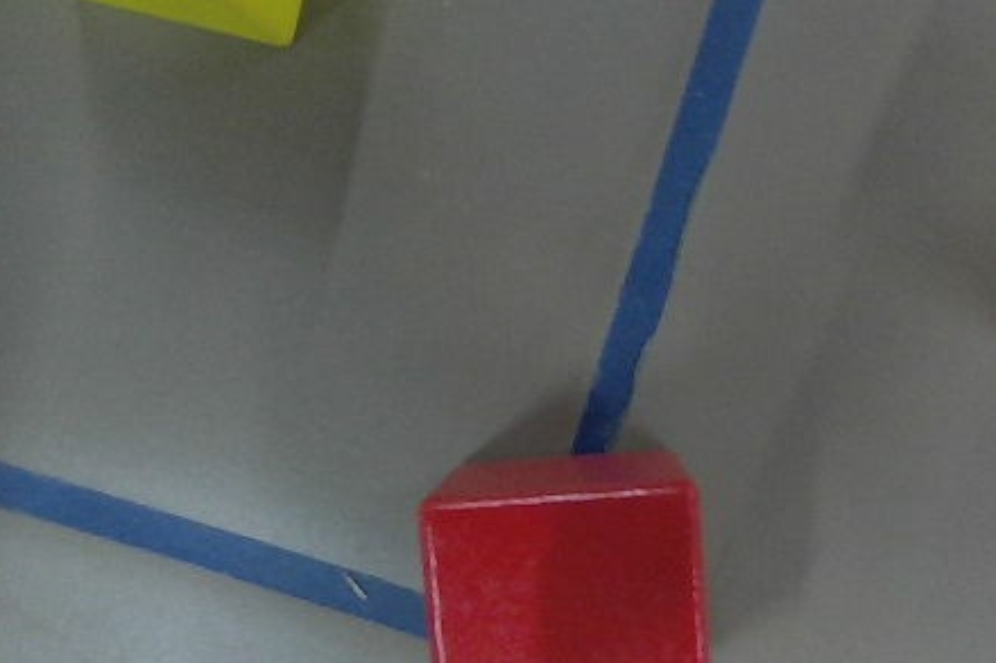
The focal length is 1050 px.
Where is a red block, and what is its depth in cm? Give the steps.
Position in the image: (564, 560)
Edge pixels: (430, 616), (705, 597)
Apparent size = sqrt((705 - 430)^2 + (616 - 597)^2) = 276 px
Physical size ≈ 4.8 cm
Distance = focal length * physical size / apparent size = 1050 * 4.8 / 276 = 18.3 cm
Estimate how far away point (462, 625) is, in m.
0.183
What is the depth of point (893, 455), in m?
0.228
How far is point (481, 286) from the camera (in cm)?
22.6
